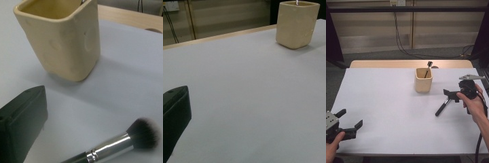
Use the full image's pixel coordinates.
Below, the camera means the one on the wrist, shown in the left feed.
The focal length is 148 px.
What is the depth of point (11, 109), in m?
0.066
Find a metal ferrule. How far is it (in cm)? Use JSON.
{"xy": [107, 149], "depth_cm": 15.9}
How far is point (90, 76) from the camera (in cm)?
24.1
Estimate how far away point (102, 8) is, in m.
0.415
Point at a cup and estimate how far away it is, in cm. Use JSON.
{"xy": [61, 37], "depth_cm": 16.3}
